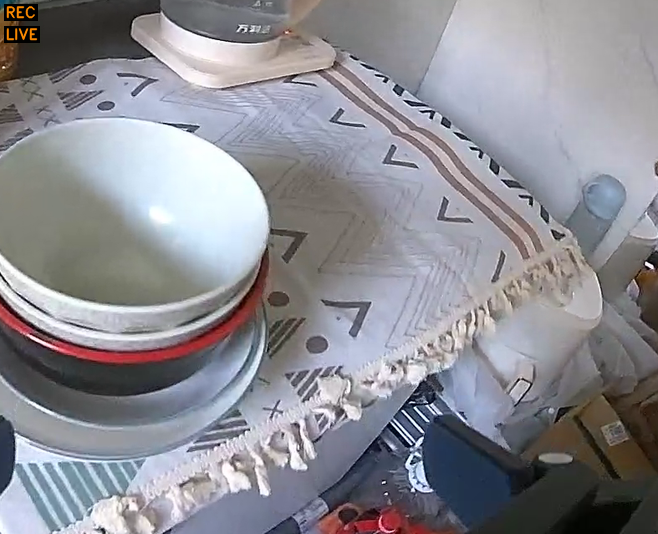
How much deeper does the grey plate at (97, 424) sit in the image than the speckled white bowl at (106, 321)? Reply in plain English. 4.0 centimeters behind.
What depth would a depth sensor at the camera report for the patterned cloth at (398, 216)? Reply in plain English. Roughly 58.7 centimeters from the viewpoint.
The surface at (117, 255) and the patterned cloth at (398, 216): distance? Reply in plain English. That's roughly 30.0 centimeters.
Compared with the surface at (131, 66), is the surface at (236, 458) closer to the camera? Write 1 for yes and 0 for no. 1
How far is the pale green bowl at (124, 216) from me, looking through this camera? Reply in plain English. Roughly 36.3 centimeters.
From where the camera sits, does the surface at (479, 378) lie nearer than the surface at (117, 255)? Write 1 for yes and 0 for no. 0
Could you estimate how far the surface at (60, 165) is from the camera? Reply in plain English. 33.3 centimeters or so.
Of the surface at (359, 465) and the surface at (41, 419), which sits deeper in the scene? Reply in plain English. The surface at (359, 465), by depth.
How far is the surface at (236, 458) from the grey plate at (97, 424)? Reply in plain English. They're about 10.4 centimeters apart.
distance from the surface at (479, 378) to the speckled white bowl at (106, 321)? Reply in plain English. Looks like 88.7 centimeters.
